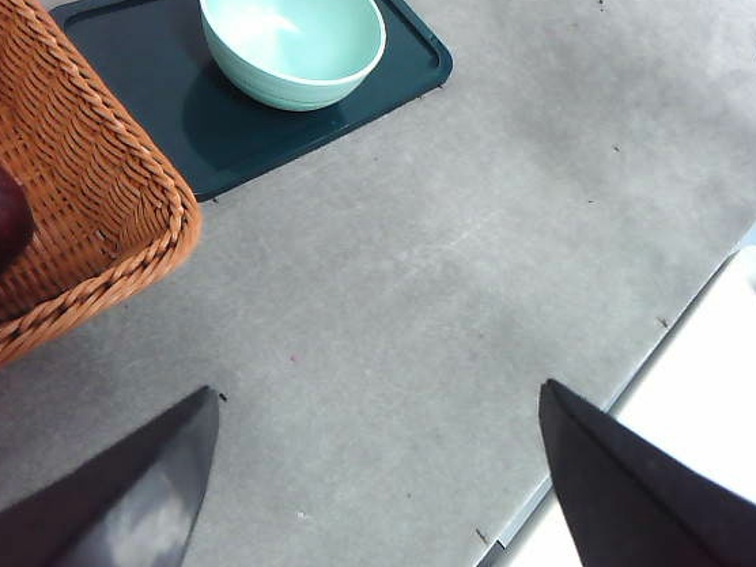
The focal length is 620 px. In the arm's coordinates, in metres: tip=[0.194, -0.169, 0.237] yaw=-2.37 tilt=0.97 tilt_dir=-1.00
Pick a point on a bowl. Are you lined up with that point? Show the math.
Bowl: pixel (294, 27)
Where the gripper would land if lowered straight down: (256, 556)
Offset right in the image ≈ -0.015 m (measured parallel to the ground, though from here the point appears right of the landing spot)
Offset up in the image ≈ 0.351 m
Image right, in the arm's axes = (cos(yaw), sin(yaw)) = (cos(-2.37), sin(-2.37)) = (-0.717, -0.697)
Image up, in the arm's axes = (-sin(yaw), cos(yaw)) = (0.697, -0.717)
Move = offset right * image right + offset up * image up = -0.015 * (-0.717, -0.697) + 0.351 * (0.697, -0.717) = (0.255, -0.241) m
Target = tip + move = (0.194, -0.169) + (0.255, -0.241) = (0.449, -0.410) m
Distance to move = sqrt(0.255^2 + (-0.241)^2) = 0.351 m
Lined up (within 0.02 m)? 0.351 >= 0.02, so no
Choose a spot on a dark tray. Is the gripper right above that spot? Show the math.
Dark tray: pixel (140, 37)
Where the gripper would land if lowered straight down: (256, 556)
Offset right in the image ≈ -0.114 m
Offset up in the image ≈ 0.309 m
Image right, in the arm's axes = (cos(yaw), sin(yaw)) = (cos(-2.37), sin(-2.37)) = (-0.717, -0.697)
Image up, in the arm's axes = (-sin(yaw), cos(yaw)) = (0.697, -0.717)
Move = offset right * image right + offset up * image up = -0.114 * (-0.717, -0.697) + 0.309 * (0.697, -0.717) = (0.297, -0.142) m
Target = tip + move = (0.194, -0.169) + (0.297, -0.142) = (0.491, -0.311) m
Distance to move = sqrt(0.297^2 + (-0.142)^2) = 0.329 m
Lined up (within 0.02 m)? 0.329 >= 0.02, so no
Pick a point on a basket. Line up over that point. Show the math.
Basket: pixel (116, 211)
Where the gripper would land if lowered straight down: (256, 556)
Offset right in the image ≈ -0.095 m
Offset up in the image ≈ 0.156 m
Image right, in the arm's axes = (cos(yaw), sin(yaw)) = (cos(-2.37), sin(-2.37)) = (-0.717, -0.697)
Image up, in the arm's axes = (-sin(yaw), cos(yaw)) = (0.697, -0.717)
Move = offset right * image right + offset up * image up = -0.095 * (-0.717, -0.697) + 0.156 * (0.697, -0.717) = (0.177, -0.046) m
Target = tip + move = (0.194, -0.169) + (0.177, -0.046) = (0.371, -0.215) m
Distance to move = sqrt(0.177^2 + (-0.046)^2) = 0.183 m
Lined up already (within 0.02 m)? 0.183 >= 0.02, so no
